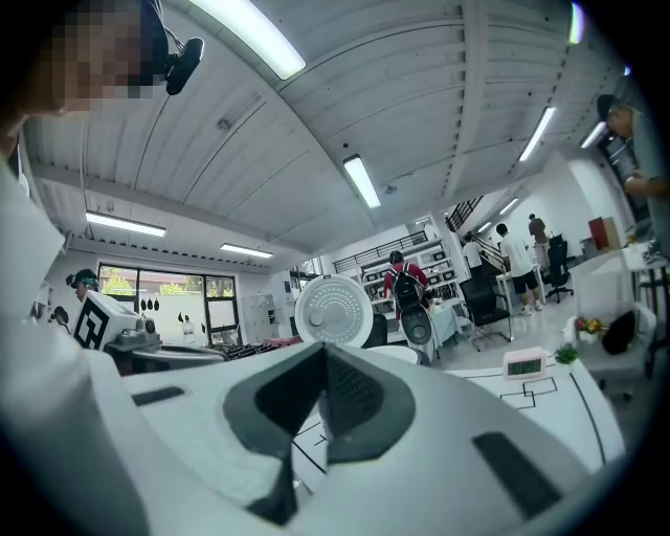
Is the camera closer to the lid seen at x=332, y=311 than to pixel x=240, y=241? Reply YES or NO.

YES

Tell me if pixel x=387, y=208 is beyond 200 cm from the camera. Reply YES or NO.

YES

